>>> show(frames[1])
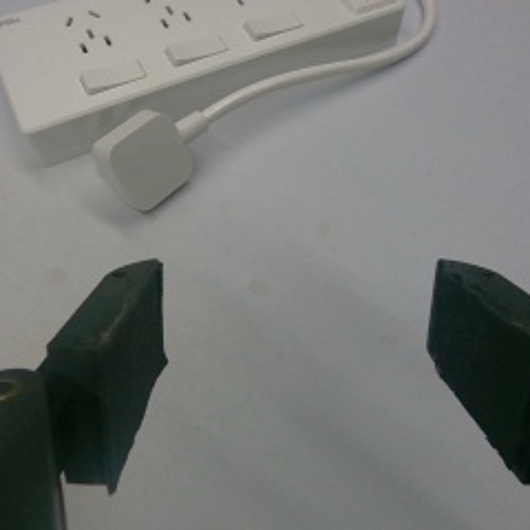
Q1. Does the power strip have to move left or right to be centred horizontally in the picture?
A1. right

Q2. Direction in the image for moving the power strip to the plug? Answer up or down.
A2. down

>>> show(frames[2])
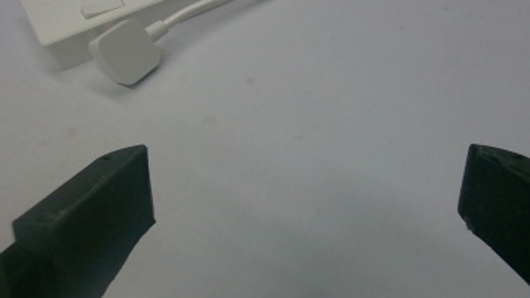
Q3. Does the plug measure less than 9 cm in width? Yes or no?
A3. yes

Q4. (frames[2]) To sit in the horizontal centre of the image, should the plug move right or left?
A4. right

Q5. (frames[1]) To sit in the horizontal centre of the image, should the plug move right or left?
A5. right

